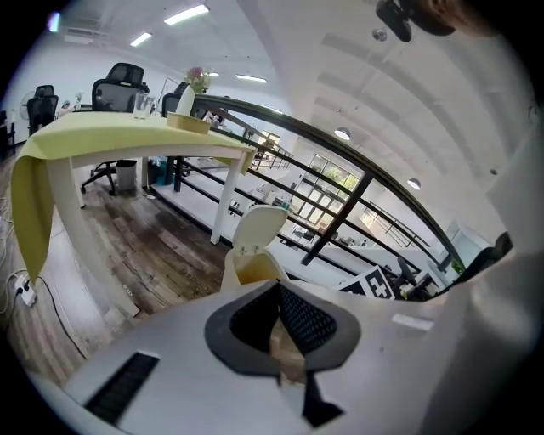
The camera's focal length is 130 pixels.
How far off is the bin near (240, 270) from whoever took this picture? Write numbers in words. sixty-three centimetres
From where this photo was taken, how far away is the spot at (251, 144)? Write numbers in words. seventy-eight centimetres
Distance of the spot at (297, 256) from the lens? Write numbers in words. one hundred eleven centimetres
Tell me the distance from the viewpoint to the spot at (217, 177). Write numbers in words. ninety-four centimetres
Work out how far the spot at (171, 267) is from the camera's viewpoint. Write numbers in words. sixty-four centimetres
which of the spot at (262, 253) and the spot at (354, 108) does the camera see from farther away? the spot at (354, 108)
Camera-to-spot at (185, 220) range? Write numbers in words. one hundred centimetres
